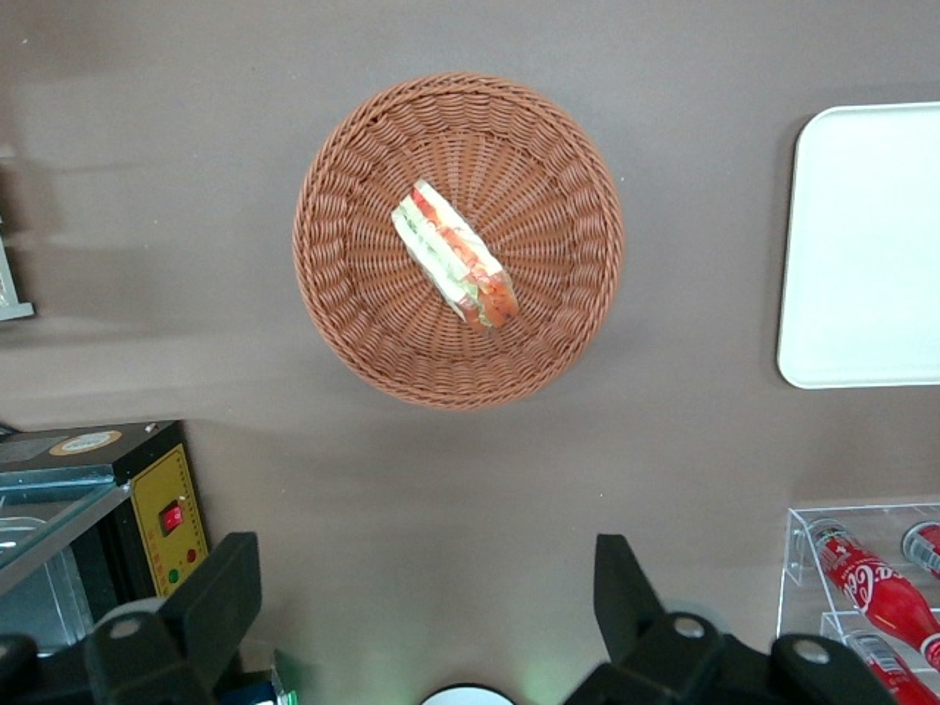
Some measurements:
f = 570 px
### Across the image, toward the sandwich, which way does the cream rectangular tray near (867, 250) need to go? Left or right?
Left.

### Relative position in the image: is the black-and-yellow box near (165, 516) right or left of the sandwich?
Left.

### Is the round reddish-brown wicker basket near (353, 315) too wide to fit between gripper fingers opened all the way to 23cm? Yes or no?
Yes.

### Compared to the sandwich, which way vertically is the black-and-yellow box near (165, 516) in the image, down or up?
Down.

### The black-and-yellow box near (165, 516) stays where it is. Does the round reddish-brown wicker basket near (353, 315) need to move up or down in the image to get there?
Down.

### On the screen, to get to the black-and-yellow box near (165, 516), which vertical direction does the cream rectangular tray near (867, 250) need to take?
Down.

